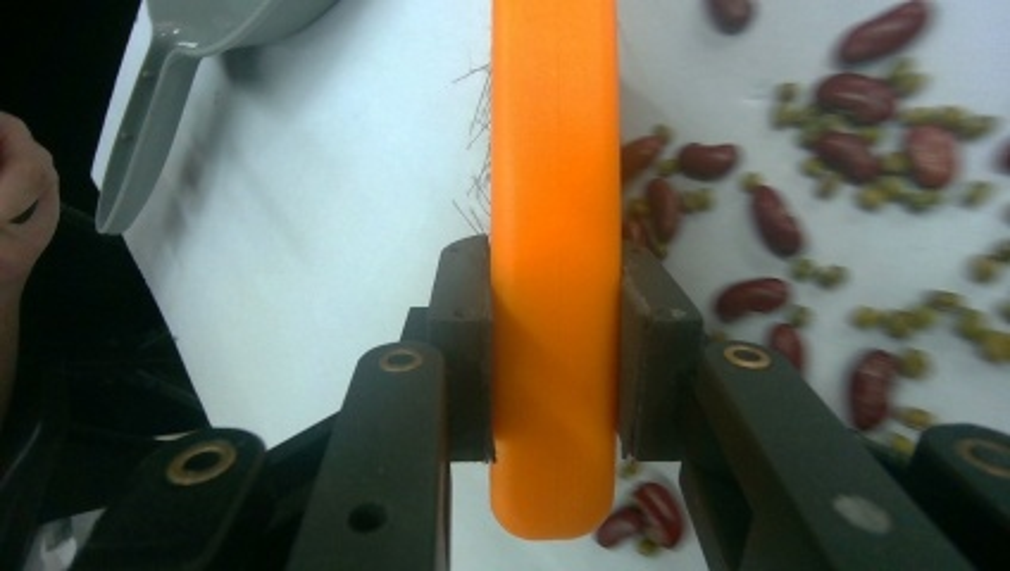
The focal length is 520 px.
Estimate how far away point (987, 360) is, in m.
0.093
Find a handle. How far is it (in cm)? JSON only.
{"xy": [153, 115], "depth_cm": 24.1}
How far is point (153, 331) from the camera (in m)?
1.282
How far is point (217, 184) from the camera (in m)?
0.271
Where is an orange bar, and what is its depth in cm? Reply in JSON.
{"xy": [556, 136], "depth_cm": 7.6}
